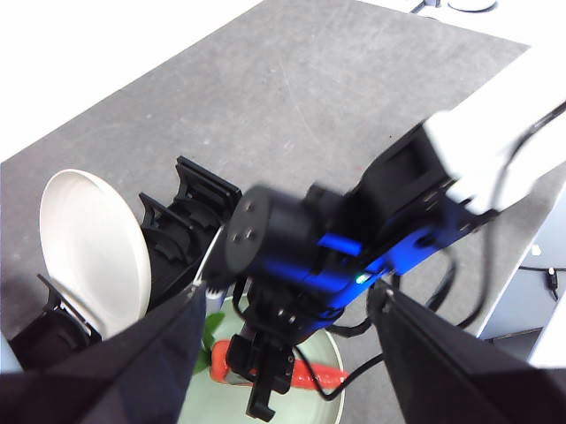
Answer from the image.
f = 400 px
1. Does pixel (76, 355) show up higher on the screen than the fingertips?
No.
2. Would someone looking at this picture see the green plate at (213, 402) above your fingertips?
No.
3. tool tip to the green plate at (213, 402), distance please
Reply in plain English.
The green plate at (213, 402) is located 35.5cm from the end effector's fingertips.
